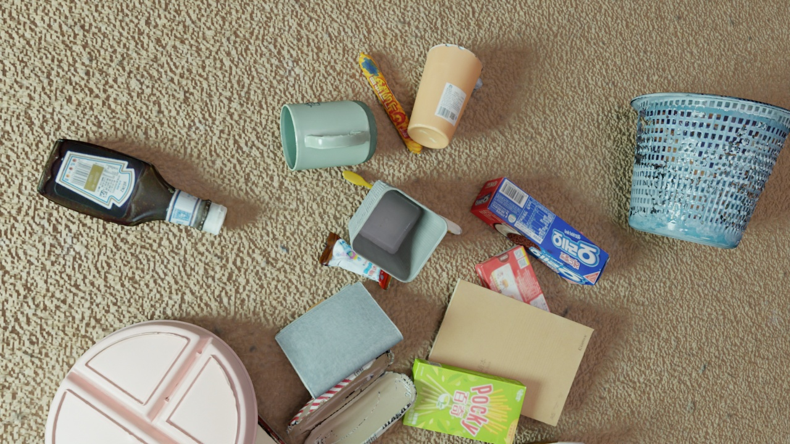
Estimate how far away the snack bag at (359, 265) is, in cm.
74.2
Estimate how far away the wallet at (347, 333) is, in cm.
70.5
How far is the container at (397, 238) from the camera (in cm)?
70.5
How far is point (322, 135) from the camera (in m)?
0.656
